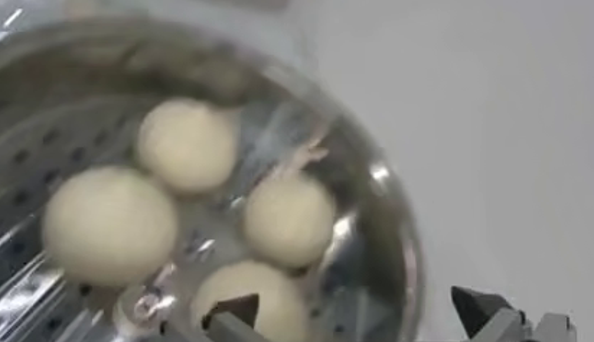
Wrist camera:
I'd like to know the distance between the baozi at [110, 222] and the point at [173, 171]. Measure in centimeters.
about 6.9 centimeters
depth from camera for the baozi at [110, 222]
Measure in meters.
about 0.277 meters
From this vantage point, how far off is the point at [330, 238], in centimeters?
about 36.4 centimeters
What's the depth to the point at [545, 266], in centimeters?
about 46.2 centimeters
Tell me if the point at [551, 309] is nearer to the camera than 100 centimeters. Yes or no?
yes
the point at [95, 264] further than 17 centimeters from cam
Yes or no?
yes
